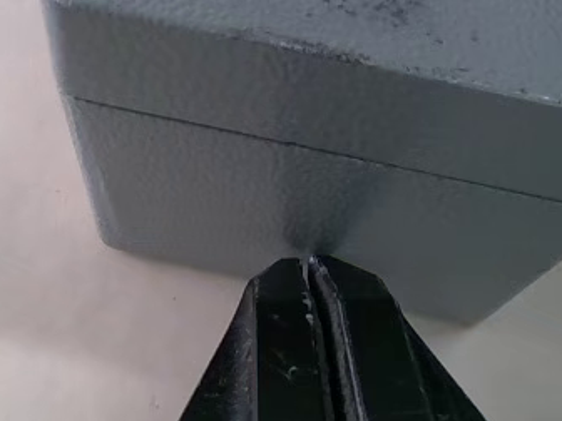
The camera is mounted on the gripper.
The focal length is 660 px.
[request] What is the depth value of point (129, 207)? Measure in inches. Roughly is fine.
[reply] 4in
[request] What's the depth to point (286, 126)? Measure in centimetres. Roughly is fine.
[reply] 8cm
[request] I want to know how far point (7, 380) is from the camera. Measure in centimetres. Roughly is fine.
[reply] 10cm
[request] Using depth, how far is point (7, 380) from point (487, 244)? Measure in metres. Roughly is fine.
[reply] 0.07m
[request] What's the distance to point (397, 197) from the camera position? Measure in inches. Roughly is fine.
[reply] 3in
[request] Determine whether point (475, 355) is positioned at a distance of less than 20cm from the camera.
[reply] yes
